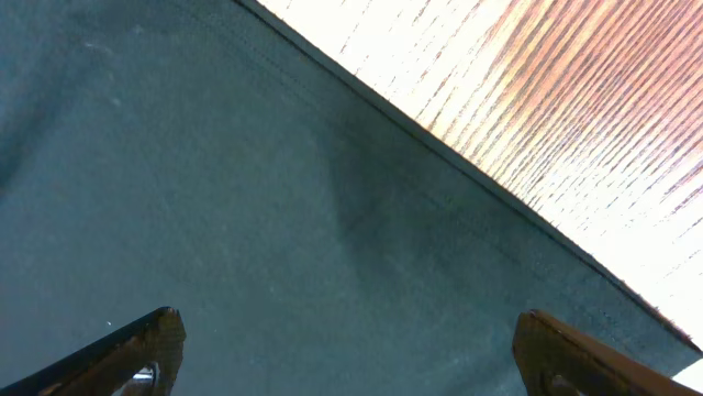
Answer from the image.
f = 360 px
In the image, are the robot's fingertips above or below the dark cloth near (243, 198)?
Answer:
below
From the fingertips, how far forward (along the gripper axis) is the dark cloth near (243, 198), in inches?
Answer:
4.1 in
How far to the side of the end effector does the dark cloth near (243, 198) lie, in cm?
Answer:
5.8 cm to the left
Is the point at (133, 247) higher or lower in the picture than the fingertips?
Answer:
higher
